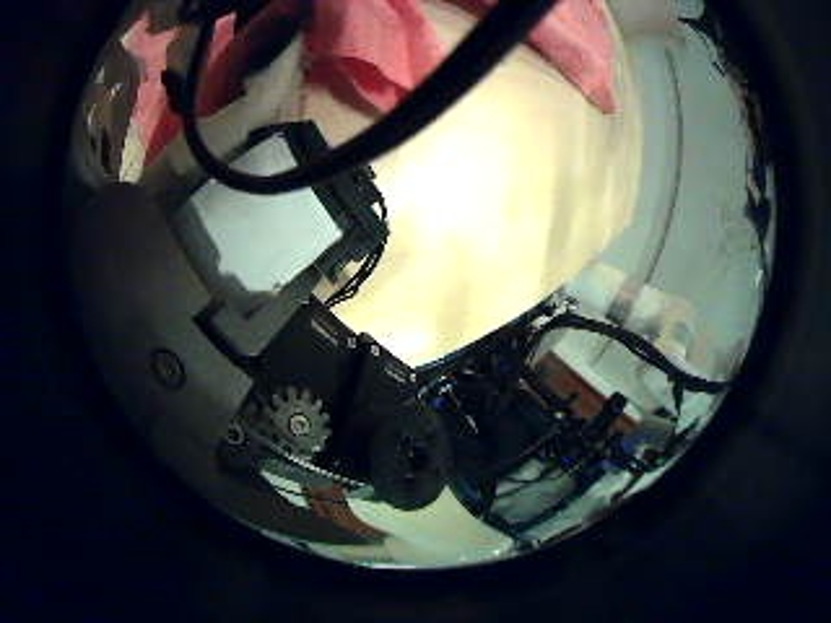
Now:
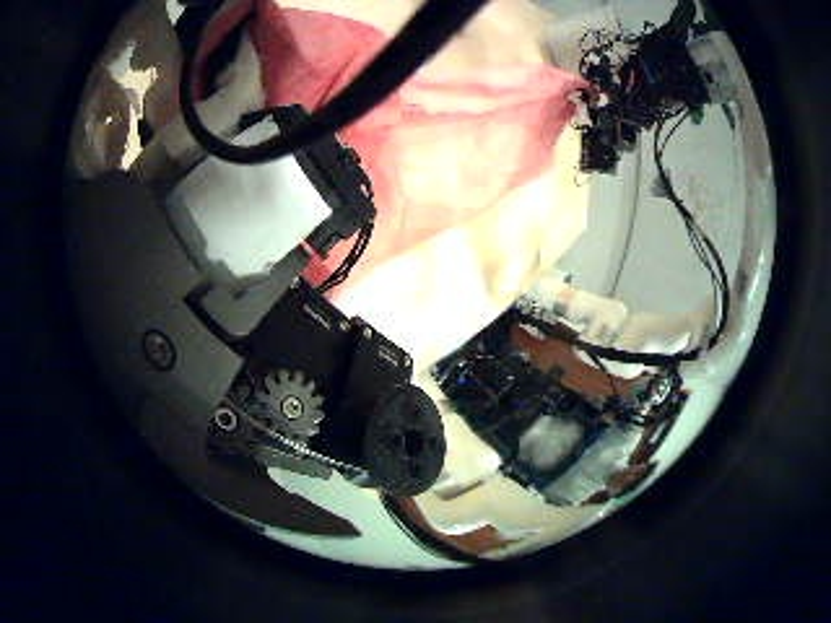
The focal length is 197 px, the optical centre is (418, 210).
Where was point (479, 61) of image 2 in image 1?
out of view
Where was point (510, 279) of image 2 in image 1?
[575, 234]
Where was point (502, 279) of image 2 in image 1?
[570, 225]
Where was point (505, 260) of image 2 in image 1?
[580, 189]
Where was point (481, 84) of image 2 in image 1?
out of view
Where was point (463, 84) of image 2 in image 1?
out of view
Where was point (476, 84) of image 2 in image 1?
out of view
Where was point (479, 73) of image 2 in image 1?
out of view
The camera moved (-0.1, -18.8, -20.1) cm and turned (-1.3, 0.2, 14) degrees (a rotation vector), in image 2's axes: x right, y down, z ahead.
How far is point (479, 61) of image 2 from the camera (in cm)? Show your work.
Match in image 1: out of view, so can't triangulate
Estimated depth ≈ 27.2 cm
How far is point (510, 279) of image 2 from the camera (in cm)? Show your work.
Match in image 1: (575, 234)
Lens distortion: too large to triangulate
Estimated depth ≈ 42.6 cm
